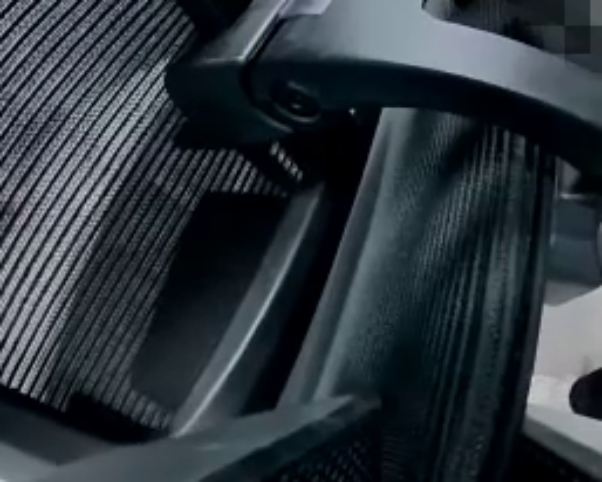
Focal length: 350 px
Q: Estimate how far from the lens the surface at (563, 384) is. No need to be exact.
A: 597 millimetres.
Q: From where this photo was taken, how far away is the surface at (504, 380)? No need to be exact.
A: 73 millimetres.
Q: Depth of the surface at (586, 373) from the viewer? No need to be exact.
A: 575 millimetres.
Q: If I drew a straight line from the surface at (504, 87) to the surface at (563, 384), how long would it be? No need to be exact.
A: 814 millimetres.
